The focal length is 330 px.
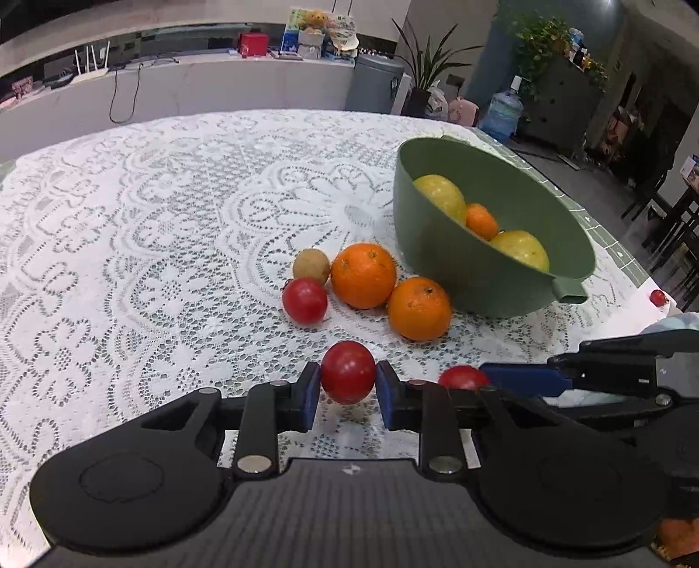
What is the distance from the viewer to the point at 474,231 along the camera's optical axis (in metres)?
0.291

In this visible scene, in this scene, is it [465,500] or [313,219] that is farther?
[313,219]

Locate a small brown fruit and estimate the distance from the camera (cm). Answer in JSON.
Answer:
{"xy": [311, 267], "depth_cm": 21.9}

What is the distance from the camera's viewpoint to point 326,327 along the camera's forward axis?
21.6 centimetres

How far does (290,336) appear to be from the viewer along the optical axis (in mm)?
205

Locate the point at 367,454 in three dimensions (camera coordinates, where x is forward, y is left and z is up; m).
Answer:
(0.164, -0.009, -0.090)

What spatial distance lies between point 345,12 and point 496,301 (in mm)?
1998

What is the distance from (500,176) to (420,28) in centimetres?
201.6

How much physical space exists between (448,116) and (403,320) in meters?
2.316

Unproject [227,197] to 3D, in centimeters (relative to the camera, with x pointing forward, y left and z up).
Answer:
(28.8, 11.8, 9.0)

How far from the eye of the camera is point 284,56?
52.41 inches

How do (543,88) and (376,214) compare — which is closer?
(376,214)

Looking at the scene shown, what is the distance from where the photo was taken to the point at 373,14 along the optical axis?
142.7 centimetres

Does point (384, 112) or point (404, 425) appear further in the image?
point (384, 112)

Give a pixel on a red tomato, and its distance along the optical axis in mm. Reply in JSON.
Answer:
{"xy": [348, 372], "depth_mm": 145}

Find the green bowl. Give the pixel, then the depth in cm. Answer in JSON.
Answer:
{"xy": [458, 267], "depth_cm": 20.8}

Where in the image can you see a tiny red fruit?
[657, 297]

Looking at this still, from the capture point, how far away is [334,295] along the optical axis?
0.773 feet

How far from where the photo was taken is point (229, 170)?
32.1 centimetres

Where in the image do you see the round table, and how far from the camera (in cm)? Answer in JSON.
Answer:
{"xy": [131, 227], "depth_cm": 23.5}

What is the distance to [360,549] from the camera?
39 millimetres

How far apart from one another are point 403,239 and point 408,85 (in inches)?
75.04
